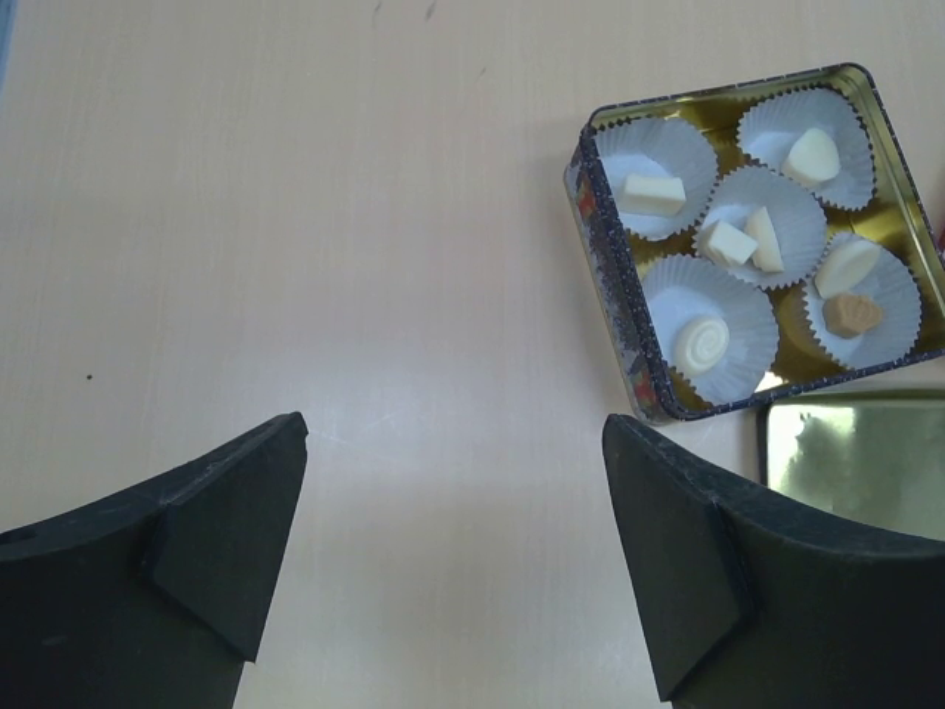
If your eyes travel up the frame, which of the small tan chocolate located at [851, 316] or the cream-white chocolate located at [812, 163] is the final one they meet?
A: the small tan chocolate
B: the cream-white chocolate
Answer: B: the cream-white chocolate
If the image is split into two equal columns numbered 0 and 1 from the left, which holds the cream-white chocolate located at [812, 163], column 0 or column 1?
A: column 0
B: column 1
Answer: B: column 1
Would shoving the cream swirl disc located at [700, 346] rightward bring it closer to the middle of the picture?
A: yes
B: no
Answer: B: no
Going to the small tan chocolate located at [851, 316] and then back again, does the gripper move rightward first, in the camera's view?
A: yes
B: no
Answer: A: yes
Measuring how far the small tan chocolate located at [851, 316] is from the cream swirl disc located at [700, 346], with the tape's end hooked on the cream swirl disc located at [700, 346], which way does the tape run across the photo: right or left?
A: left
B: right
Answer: B: right
